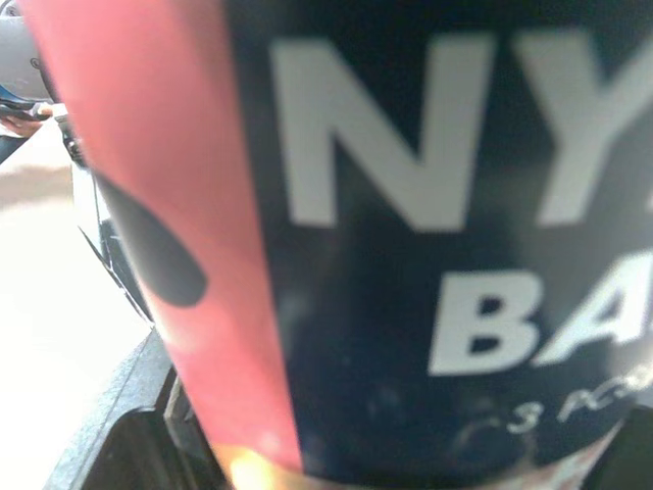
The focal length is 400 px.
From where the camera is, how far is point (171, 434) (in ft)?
0.221

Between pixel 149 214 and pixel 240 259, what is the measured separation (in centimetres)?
1.6

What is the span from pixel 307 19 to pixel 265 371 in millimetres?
55

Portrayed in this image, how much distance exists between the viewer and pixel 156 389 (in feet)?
0.222

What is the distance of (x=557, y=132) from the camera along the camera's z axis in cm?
5.0

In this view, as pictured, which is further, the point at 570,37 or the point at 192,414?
the point at 192,414

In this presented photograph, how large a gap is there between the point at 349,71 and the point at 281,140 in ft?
0.040

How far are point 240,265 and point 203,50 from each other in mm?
30

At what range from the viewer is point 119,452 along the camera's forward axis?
0.206 feet

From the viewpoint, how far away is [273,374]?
7.1 centimetres

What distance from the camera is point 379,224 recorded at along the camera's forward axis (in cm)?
5.6

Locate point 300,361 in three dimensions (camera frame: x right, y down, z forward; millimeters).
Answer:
(-5, 20, 69)

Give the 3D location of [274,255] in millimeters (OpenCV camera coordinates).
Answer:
(-8, 1, 60)

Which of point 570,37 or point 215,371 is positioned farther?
point 215,371

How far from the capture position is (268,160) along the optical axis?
0.177 feet

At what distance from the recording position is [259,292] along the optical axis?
0.064 m

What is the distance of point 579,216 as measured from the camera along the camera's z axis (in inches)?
2.18

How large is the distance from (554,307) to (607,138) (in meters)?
0.026

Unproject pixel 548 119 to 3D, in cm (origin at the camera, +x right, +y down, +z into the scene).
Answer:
(2.8, -1.6, 5.0)

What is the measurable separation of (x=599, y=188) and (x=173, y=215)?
0.200 feet

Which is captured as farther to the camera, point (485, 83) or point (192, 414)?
point (192, 414)
